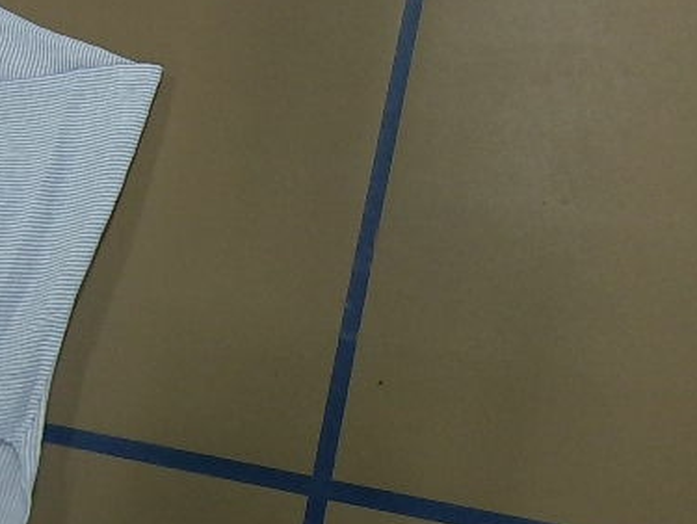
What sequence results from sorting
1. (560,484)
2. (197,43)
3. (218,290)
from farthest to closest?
(197,43), (218,290), (560,484)

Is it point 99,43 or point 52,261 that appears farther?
point 99,43

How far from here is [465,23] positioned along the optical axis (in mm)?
490

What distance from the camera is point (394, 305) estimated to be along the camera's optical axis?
45.5 cm

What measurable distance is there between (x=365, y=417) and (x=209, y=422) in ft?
0.27

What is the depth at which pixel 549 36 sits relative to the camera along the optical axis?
19.10 inches

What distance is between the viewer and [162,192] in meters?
0.48

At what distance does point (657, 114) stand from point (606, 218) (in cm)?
6.6

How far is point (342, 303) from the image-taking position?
457mm

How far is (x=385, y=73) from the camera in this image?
0.49m

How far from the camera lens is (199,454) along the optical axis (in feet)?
1.45

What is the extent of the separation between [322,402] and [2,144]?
0.779 feet

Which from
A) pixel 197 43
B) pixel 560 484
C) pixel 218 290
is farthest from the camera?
pixel 197 43

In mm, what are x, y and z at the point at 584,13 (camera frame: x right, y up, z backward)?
(133, 141, -487)

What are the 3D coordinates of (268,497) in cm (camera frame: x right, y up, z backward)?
(-4.0, -11.8, -43.5)

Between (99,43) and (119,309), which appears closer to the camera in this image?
(119,309)

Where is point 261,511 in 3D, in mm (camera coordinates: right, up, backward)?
(-44, -126, -434)

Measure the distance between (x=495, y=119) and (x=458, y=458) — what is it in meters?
0.18

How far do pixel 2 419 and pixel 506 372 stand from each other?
10.28 inches

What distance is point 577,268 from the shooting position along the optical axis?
1.487ft

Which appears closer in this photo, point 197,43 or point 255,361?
point 255,361

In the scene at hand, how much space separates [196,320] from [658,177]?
10.18 inches

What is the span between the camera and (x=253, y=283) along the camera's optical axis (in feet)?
1.52
